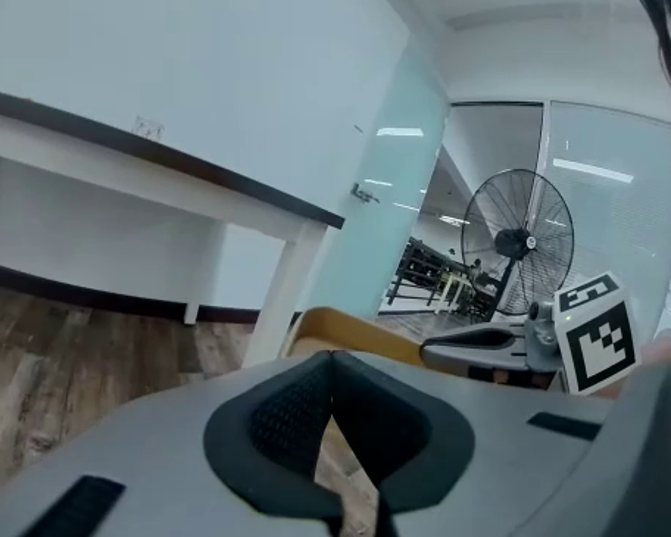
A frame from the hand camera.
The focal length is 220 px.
Comparing the spot at (336, 199) and the spot at (194, 297), the more distant object is the spot at (336, 199).
Relative to the camera, the spot at (183, 343) sits at a depth of 0.95 m.
Comparing how far the spot at (409, 127) and the spot at (495, 302) are from the camera, the nearer is the spot at (495, 302).
The spot at (393, 111) is at a depth of 1.47 m.
Seen from the camera, the spot at (383, 59) lies at a depth of 1.23 m.
The actual distance between the spot at (383, 59) and the spot at (183, 343) is close to 2.24 m.
